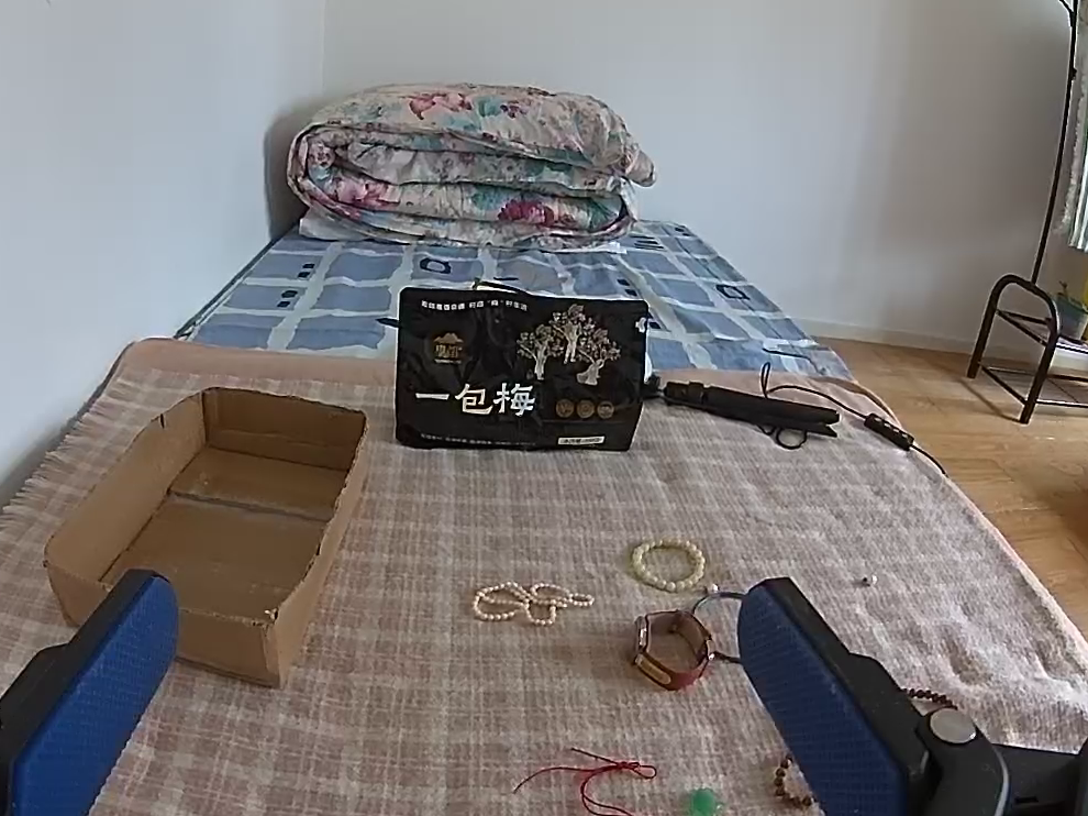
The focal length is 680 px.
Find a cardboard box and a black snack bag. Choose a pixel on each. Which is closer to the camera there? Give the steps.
Cardboard box: at (232, 498), depth ≈ 53.2 cm
Black snack bag: at (489, 364), depth ≈ 62.1 cm
Depths: 53.2 < 62.1
Answer: cardboard box
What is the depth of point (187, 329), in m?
0.92
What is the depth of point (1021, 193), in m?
1.68
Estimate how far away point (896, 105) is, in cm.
161.6
